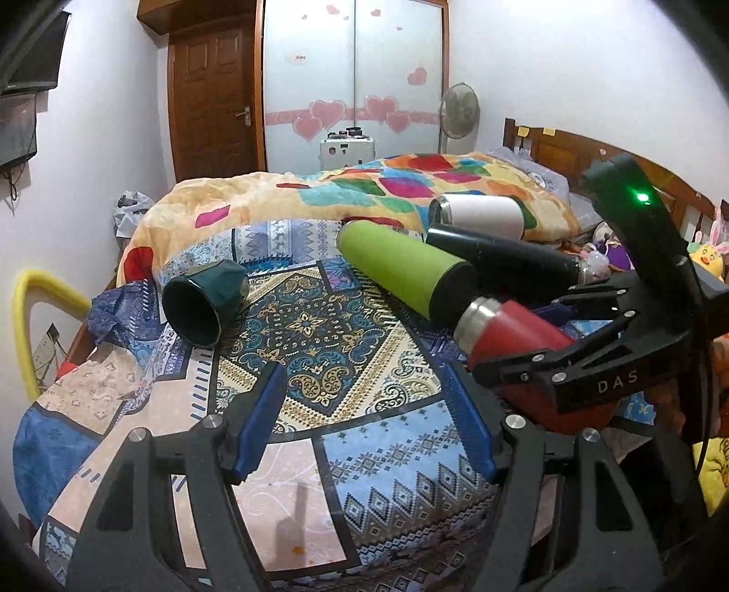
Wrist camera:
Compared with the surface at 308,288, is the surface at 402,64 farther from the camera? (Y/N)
Y
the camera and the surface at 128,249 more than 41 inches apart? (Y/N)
N
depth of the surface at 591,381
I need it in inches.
3.4 inches
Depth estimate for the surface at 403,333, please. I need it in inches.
9.9 inches
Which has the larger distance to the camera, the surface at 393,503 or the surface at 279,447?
the surface at 279,447
